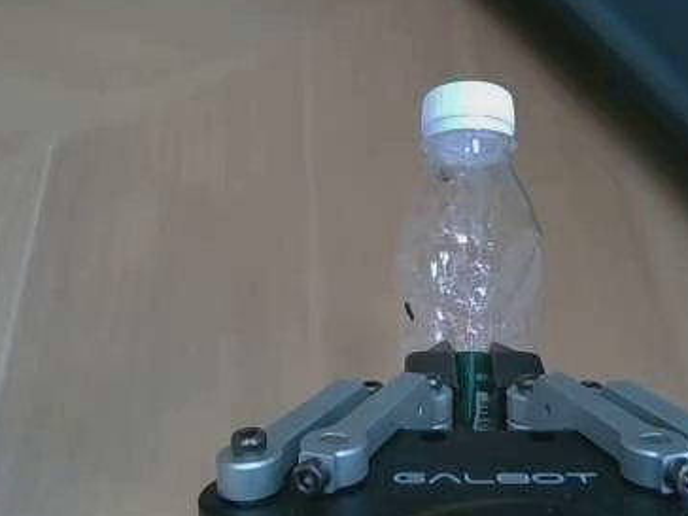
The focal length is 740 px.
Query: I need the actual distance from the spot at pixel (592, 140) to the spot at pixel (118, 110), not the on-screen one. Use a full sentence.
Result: The spot at pixel (118, 110) lies at a distance from the spot at pixel (592, 140) of about 0.352 m.
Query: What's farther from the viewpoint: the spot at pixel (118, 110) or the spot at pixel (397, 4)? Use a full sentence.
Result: Of the pair the spot at pixel (118, 110) and the spot at pixel (397, 4), the one farther out is the spot at pixel (397, 4).
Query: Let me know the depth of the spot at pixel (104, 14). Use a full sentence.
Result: The image puts the spot at pixel (104, 14) at a depth of 0.435 m.
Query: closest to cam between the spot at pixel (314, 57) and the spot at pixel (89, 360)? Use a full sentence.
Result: Of the two, the spot at pixel (314, 57) and the spot at pixel (89, 360), the one nearest the camera is the spot at pixel (89, 360).
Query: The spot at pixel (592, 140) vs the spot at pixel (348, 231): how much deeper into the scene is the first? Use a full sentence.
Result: From the camera, the spot at pixel (592, 140) is more distant than the spot at pixel (348, 231) by 0.139 m.
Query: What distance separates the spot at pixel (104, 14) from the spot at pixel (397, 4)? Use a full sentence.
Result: The distance separating the spot at pixel (104, 14) and the spot at pixel (397, 4) is roughly 0.216 m.
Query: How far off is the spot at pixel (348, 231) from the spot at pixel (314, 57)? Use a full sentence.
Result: The distance of the spot at pixel (314, 57) from the spot at pixel (348, 231) is about 0.132 m.
